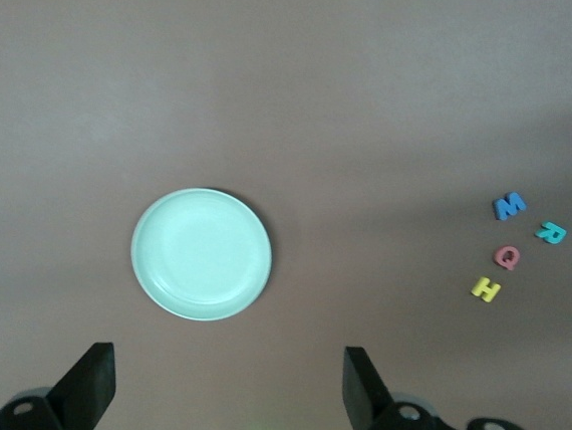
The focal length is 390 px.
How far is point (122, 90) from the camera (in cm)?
53.6
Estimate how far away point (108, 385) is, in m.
0.146
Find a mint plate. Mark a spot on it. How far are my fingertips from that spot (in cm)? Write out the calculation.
Where the fingertips would meet: pixel (229, 365), depth ~ 16.4 cm
Mint plate: pixel (202, 254), depth ~ 58.2 cm
Ahead = object depth - fingertip depth = 58.2 - 16.4 = 41.8 cm
Right of the fingertips ~ -6.7 cm
Down from the fingertips ~ -0.8 cm
Distance = sqrt(ahead**2 + right**2 + down**2) = sqrt(41.8**2 + (-6.7)**2 + (-0.8)**2) = 42.3 cm
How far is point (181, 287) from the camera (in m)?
0.594
